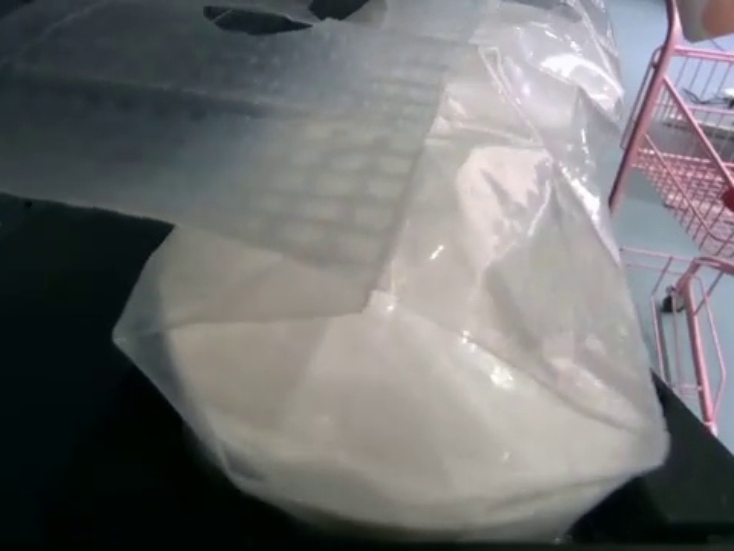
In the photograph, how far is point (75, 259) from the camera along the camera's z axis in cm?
29.4

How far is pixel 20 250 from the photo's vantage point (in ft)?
0.95

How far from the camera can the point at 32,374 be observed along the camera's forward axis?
0.24m

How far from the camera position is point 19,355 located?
9.83 inches

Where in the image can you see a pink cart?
[721,153]

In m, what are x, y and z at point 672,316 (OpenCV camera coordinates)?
(0.908, 0.123, 1.566)

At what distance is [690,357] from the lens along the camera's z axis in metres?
1.50

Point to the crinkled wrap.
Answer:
[430, 381]

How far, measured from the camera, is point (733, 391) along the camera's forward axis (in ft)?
4.70

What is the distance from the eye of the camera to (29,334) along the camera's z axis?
0.848ft

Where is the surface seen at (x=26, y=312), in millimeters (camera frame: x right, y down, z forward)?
(-187, 21, 266)

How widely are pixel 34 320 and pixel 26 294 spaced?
1.9cm

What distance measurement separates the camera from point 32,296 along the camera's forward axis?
0.899 feet
